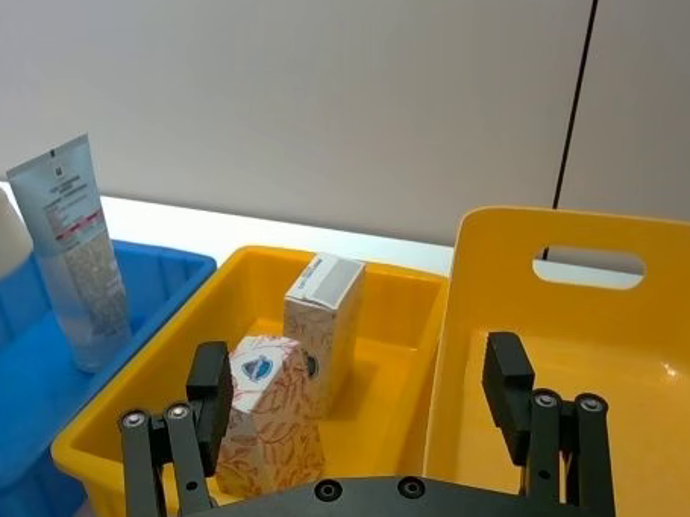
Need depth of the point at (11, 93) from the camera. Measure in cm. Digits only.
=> 68.3
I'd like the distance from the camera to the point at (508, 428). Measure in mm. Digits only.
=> 155
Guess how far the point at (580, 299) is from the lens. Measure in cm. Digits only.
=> 43.3
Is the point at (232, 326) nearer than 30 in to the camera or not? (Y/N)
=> Y
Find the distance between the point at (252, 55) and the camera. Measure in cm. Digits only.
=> 57.0
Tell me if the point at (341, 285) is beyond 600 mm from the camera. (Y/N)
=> N
